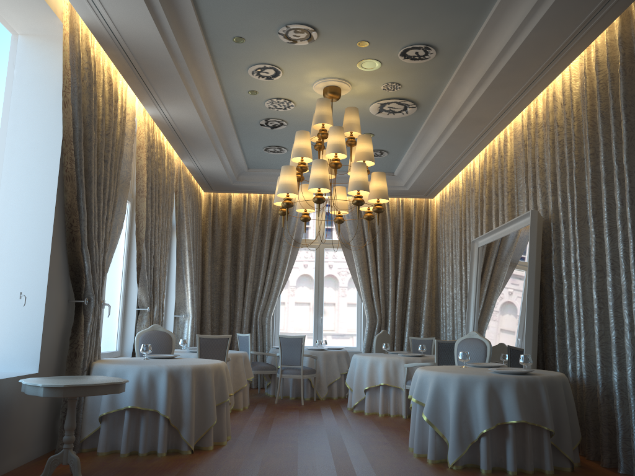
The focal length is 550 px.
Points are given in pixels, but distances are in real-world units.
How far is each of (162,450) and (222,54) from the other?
4.31 m

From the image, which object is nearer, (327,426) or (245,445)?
(245,445)

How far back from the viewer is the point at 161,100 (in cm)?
705

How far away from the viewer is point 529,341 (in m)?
6.09

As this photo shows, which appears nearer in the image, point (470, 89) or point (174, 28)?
point (174, 28)

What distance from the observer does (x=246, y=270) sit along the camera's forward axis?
11.8 metres

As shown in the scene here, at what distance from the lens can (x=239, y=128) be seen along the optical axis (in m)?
8.71

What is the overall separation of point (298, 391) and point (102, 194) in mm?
5355

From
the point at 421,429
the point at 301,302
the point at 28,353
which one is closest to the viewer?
the point at 28,353

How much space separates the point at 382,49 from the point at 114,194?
348cm

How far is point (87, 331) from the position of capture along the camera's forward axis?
18.1 feet

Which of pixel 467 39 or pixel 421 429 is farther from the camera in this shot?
pixel 467 39

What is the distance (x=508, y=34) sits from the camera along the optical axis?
18.1ft

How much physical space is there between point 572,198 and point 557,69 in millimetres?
1414

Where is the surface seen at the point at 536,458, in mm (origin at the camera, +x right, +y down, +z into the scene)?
(1967, 1989, 4948)

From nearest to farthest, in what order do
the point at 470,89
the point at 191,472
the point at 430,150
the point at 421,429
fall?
the point at 191,472 → the point at 421,429 → the point at 470,89 → the point at 430,150

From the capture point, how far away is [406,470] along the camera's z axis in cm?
485

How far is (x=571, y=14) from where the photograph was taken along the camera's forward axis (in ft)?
16.3

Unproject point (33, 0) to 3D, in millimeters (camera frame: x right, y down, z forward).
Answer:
(-2542, -2125, 4928)

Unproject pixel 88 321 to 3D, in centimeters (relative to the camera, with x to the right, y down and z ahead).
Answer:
(-231, 84, 557)

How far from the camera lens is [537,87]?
6425 millimetres

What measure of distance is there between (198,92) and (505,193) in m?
4.45

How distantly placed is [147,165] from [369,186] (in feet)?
10.7
